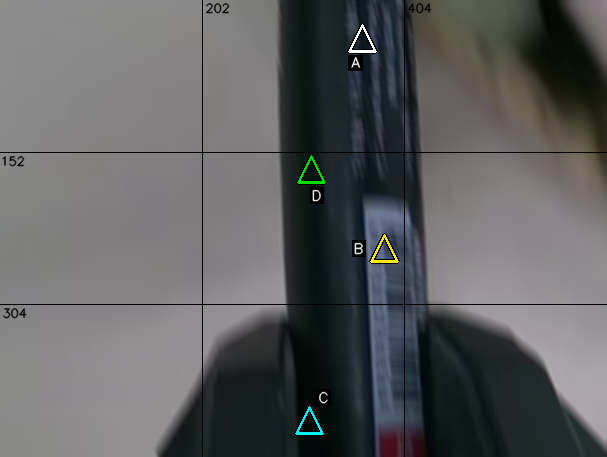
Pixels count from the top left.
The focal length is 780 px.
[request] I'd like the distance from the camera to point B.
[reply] ~9.0 centimetres.
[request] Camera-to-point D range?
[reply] ~9.2 centimetres.
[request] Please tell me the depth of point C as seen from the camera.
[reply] ~8.5 centimetres.
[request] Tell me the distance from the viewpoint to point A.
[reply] ~9.6 centimetres.
